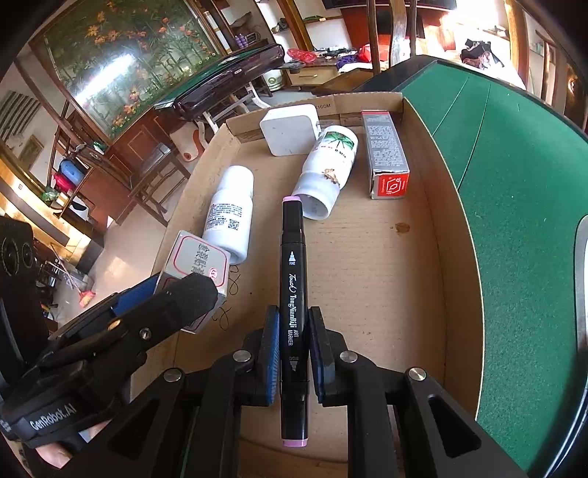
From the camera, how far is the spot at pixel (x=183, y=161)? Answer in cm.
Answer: The camera is 211.2 cm from the spot at pixel (x=183, y=161).
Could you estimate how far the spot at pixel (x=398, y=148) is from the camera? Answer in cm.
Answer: Roughly 13.6 cm from the viewpoint.
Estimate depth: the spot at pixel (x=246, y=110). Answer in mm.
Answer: That's 1936 mm.
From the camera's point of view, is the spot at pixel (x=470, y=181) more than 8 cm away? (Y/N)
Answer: Y
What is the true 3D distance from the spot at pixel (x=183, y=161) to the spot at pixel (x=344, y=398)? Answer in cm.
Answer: 258.3 cm
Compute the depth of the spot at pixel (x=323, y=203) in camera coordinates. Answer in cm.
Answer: Maybe 14.1 cm.
